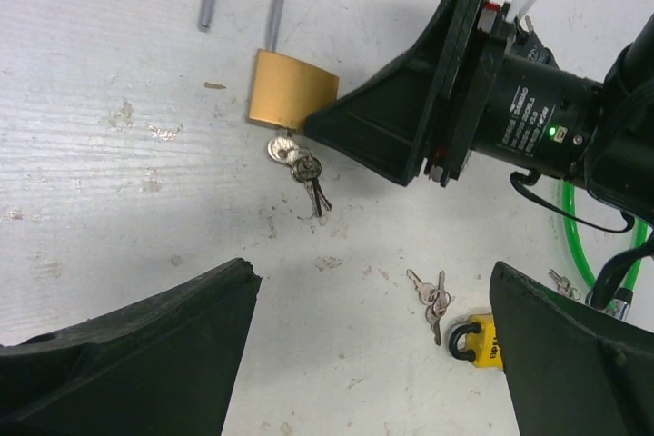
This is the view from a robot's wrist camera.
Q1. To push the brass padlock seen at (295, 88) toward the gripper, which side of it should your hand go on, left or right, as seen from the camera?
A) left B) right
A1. A

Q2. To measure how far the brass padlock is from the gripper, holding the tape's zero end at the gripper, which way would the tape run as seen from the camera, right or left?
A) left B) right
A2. A

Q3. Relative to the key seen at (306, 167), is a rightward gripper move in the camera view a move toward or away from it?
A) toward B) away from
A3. B

